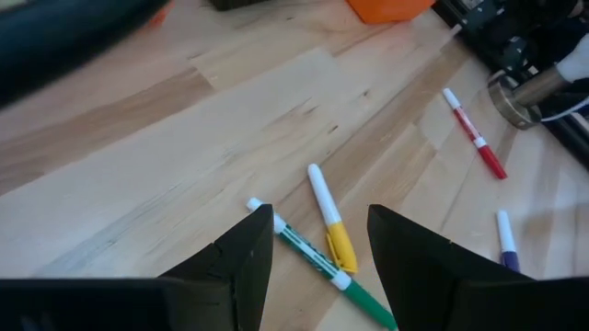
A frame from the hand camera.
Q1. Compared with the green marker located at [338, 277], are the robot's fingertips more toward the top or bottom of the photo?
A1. The robot's fingertips are closer to the top edge than the green marker located at [338, 277].

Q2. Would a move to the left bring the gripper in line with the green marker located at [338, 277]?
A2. Nope

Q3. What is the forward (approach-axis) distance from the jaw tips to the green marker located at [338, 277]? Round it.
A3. It's 7 cm.

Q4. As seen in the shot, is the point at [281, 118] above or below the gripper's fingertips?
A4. The point at [281, 118] appears above the gripper's fingertips in the shot.

